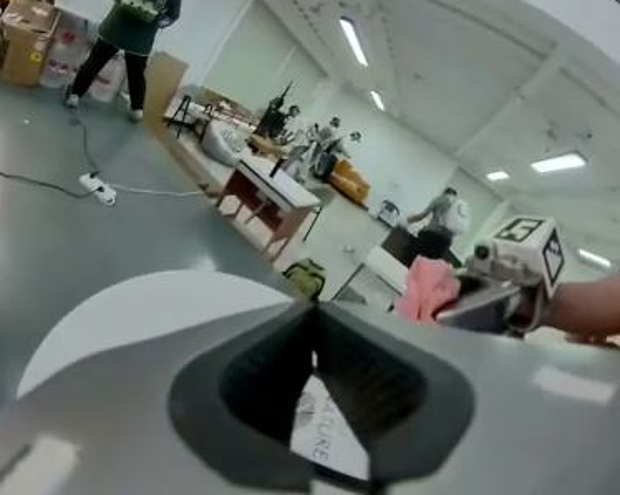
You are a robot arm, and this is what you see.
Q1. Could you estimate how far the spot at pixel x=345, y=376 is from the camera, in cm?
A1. Around 10 centimetres.

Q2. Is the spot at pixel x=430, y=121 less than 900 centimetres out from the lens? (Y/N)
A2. Y

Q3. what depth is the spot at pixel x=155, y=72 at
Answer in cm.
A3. About 230 centimetres from the camera.

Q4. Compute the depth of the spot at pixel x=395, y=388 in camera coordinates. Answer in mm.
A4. 78 millimetres or so.

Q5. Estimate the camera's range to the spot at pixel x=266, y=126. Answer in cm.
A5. Depth: 428 centimetres.

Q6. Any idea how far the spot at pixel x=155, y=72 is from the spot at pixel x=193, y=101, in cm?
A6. Around 72 centimetres, point to point.

